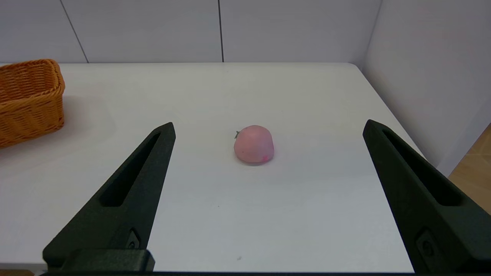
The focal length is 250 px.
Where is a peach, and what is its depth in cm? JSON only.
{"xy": [253, 145], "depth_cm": 34.0}
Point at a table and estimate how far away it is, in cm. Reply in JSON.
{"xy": [230, 95], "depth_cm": 53.0}
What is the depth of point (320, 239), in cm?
27.2
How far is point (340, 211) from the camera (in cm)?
29.8
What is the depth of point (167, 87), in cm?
56.4
